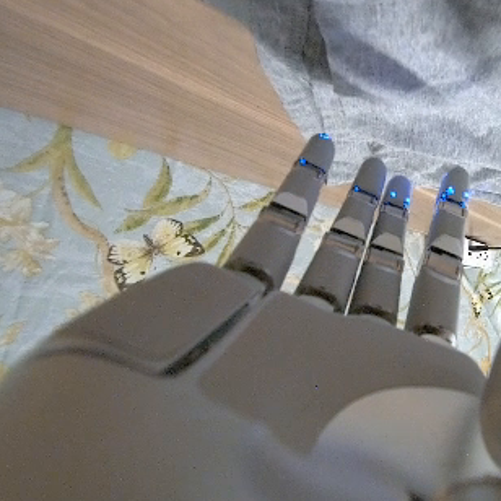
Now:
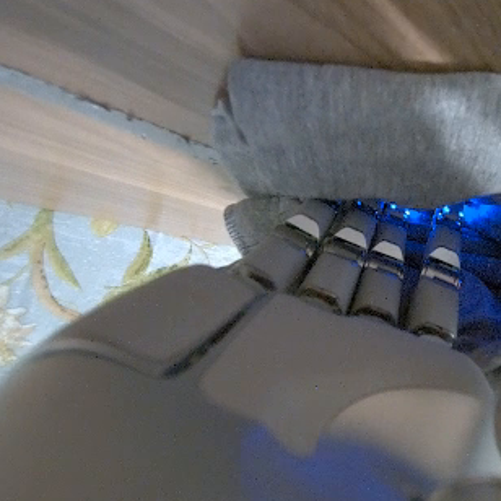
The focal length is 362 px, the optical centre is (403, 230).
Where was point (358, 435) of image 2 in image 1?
moved
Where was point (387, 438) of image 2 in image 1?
moved
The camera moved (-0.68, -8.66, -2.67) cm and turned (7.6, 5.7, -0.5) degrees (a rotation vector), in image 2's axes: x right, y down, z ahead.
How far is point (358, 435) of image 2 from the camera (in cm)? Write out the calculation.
Same point in image 1: it moved, so can't triangulate
Depth by eye: about 5.6 cm
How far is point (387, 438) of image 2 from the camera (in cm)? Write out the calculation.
Same point in image 1: it moved, so can't triangulate
Depth by eye: about 5.6 cm
